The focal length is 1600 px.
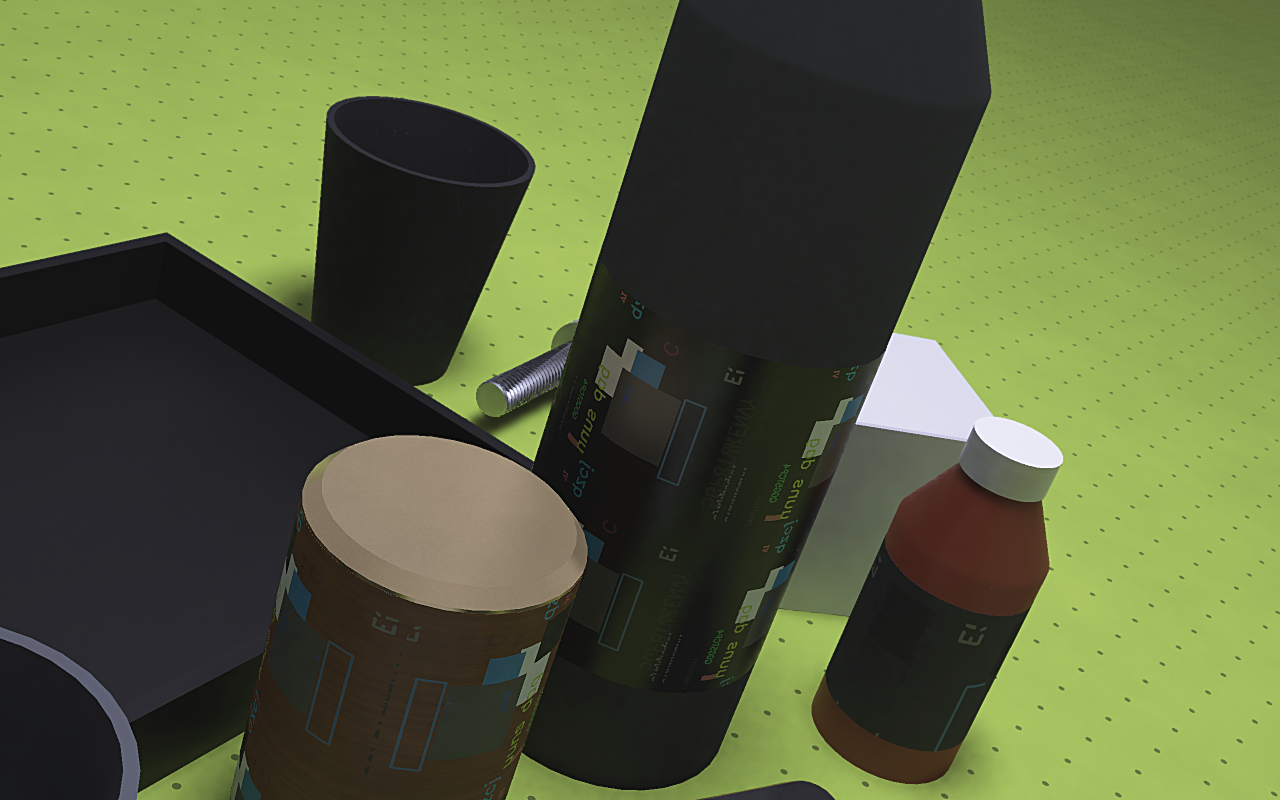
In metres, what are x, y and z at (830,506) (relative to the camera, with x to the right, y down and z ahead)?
(0.071, 0.040, 0.595)

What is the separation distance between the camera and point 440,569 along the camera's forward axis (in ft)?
1.25

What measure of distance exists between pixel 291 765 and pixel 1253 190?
4.168ft

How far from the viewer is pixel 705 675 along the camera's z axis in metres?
0.48

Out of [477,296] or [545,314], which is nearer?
[477,296]

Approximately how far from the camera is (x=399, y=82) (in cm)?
101.8

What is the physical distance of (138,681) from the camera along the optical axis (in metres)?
0.47

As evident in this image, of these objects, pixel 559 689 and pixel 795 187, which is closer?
pixel 795 187

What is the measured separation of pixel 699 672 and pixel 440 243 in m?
0.23

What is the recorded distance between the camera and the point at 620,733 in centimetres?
48.9

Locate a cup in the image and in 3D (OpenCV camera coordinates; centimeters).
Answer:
(410, 227), at (-9.0, -6.8, 63.2)

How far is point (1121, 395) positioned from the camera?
0.92 m

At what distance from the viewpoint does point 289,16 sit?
1.07 metres

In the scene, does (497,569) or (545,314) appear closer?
(497,569)

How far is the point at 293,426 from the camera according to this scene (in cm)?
62.1

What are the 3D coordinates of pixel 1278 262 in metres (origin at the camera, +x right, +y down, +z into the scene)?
(0.507, -0.109, 1.272)

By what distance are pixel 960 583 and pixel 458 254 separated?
25.1cm

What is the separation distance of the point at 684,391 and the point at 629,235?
45 mm
